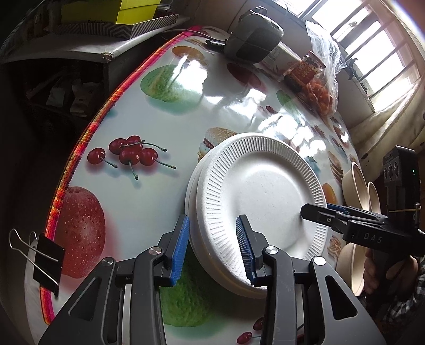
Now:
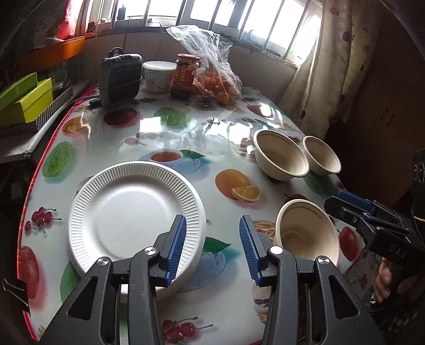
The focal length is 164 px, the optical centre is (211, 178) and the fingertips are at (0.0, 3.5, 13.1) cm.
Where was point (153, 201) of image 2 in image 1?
[294, 192]
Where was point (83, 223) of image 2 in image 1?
[222, 191]
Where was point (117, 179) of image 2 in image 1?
[264, 152]
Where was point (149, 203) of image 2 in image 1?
[291, 193]
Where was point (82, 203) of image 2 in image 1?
[224, 162]
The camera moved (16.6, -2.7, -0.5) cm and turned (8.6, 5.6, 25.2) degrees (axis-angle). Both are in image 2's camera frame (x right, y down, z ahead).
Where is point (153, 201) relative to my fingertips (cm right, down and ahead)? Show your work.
Match in image 1: (294, 192)
Lens distortion: too large to triangulate
Estimated depth ≈ 20.2 cm
Right of the camera ≈ -7.6 cm
Down from the camera ≈ 3.0 cm
Offset = (right, down, depth) - fingertips = (-7.6, 3.0, 20.2) - (0.0, 3.5, 13.1) = (-7.6, -0.5, 7.1) cm
Is that point where the fingertips would close? no
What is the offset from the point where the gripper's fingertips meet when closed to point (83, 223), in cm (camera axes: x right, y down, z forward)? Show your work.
Match in image 1: (222, 191)
Lens distortion: too large to triangulate
Estimated depth ≈ 15.1 cm
Right of the camera ≈ -15.9 cm
Down from the camera ≈ 5.6 cm
Offset = (right, down, depth) - fingertips = (-15.9, 5.6, 15.1) - (0.0, 3.5, 13.1) = (-15.9, 2.1, 2.0) cm
Is that point where the fingertips would close? no
